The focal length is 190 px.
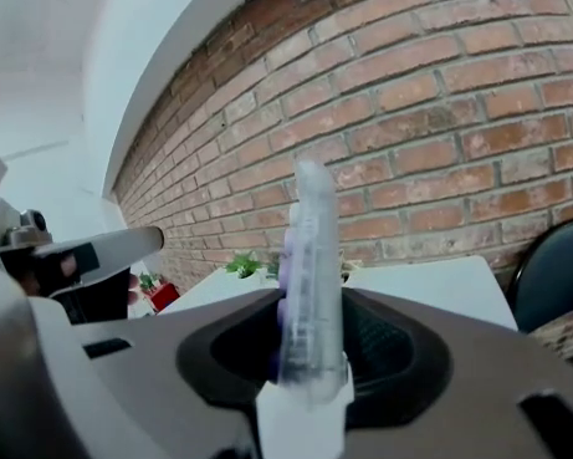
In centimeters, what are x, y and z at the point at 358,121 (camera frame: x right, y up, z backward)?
(12.4, 18.9, -27.8)

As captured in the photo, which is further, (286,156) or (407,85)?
(286,156)

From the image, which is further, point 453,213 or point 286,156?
point 286,156

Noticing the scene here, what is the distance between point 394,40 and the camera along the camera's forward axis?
0.586 feet

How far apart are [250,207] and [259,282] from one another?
7.92 inches

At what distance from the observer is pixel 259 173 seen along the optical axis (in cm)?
44.9

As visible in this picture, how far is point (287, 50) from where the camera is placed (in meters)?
0.278

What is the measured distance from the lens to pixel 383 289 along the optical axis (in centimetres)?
32.2

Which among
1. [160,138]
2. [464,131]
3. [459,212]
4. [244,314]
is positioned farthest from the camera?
[160,138]

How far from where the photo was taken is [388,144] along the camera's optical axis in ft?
0.882

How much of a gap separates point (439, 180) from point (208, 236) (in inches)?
28.89

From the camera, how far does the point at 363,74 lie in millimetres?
234

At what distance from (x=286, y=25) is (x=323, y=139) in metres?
0.265

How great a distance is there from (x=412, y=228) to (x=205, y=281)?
63.8 centimetres

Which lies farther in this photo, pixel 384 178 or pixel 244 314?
pixel 384 178

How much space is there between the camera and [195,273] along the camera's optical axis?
3.110 ft

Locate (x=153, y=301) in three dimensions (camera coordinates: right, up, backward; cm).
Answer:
(-94.9, -53.3, -122.2)

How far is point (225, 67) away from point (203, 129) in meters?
0.193

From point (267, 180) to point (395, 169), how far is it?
0.942 feet

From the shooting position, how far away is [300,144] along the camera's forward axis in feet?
1.179

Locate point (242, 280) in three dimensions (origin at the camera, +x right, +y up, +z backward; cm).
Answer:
(-11.3, -13.2, -48.9)

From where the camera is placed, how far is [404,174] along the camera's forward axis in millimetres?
276

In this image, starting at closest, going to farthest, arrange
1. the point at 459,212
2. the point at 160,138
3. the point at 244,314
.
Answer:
the point at 244,314, the point at 459,212, the point at 160,138
